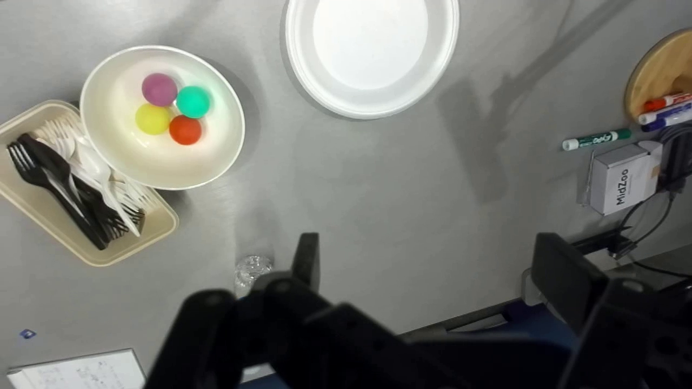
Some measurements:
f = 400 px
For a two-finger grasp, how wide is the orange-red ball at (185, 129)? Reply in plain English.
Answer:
The orange-red ball at (185, 129) is approximately 4.0 cm in width.
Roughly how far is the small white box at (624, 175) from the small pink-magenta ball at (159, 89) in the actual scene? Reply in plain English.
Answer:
The direct distance between the small white box and the small pink-magenta ball at (159, 89) works out to 73.0 cm.
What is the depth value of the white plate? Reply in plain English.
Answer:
The white plate sits 52.6 cm from the camera.
